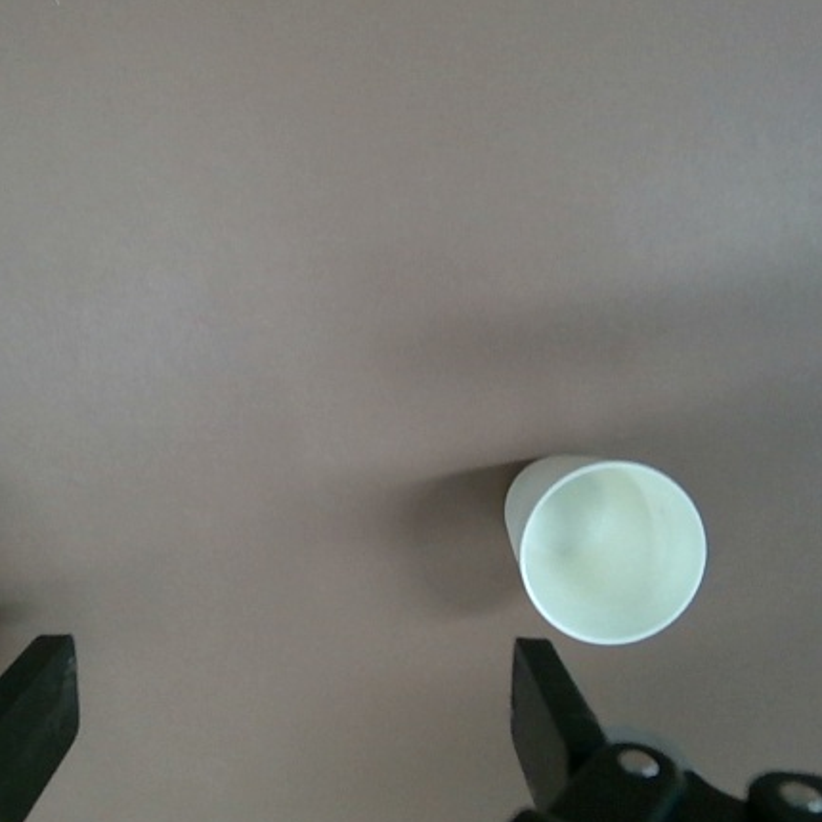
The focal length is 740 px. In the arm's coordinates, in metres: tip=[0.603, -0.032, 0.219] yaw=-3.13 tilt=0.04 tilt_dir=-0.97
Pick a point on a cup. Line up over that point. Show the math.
Cup: at (605, 532)
Where the gripper would land: (331, 492)
Gap right in the image: about 0.141 m
Gap up in the image: about -0.022 m
Image right, in the arm's axes = (cos(yaw), sin(yaw)) = (cos(-3.13), sin(-3.13)) = (-1.000, -0.012)
Image up, in the arm's axes = (-sin(yaw), cos(yaw)) = (0.012, -1.000)
Move = gap right * image right + gap up * image up = 0.141 * (-1.000, -0.012) + (-0.022) * (0.012, -1.000) = (-0.141, 0.020) m
Target = tip + move = (0.603, -0.032) + (-0.141, 0.020) = (0.462, -0.012) m
Distance to move = sqrt((-0.141)^2 + 0.020^2) = 0.142 m
Lined up before moving (within 0.02 m)? 0.142 >= 0.02, so no
